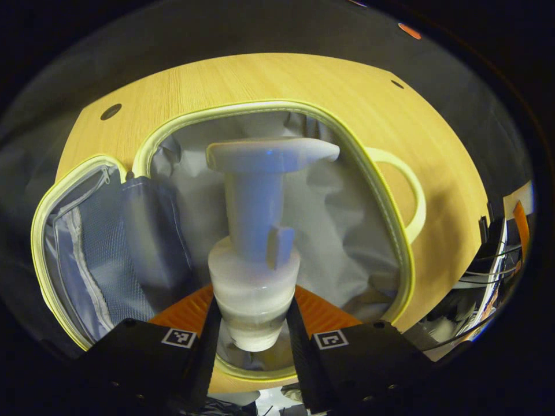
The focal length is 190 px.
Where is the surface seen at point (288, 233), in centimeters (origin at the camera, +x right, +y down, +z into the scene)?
(0.5, 1.3, 8.2)

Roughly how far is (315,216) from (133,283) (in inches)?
8.77

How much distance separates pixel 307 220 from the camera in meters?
0.213

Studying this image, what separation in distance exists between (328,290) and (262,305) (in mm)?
134

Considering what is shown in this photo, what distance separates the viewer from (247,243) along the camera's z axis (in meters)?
0.083

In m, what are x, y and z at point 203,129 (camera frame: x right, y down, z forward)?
(-0.080, -0.101, 0.178)

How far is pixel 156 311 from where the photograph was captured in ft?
0.365

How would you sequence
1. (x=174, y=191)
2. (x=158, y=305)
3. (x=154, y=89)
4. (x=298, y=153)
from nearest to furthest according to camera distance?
1. (x=298, y=153)
2. (x=158, y=305)
3. (x=174, y=191)
4. (x=154, y=89)

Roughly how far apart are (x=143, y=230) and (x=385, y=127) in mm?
443

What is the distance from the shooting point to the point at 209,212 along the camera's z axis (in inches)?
7.57

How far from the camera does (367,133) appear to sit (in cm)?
29.0

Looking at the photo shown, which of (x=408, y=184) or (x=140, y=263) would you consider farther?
(x=408, y=184)

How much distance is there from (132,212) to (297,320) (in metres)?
0.160

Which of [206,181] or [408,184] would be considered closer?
[206,181]

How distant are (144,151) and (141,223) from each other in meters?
0.086

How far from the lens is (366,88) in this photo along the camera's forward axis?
34.5 cm

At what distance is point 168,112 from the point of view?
0.244m

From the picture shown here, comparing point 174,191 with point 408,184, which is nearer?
point 174,191

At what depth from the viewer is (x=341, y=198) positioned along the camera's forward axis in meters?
0.212

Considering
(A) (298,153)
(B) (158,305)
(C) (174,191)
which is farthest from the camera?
(C) (174,191)

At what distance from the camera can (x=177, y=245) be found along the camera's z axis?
0.501 feet

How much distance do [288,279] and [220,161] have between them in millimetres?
70

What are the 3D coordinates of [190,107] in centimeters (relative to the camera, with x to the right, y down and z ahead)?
(-14.5, -20.2, 25.2)
